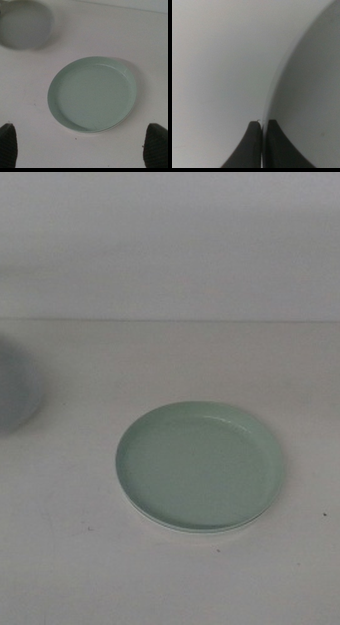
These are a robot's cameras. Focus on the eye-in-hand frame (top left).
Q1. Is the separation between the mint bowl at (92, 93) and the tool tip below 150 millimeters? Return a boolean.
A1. false

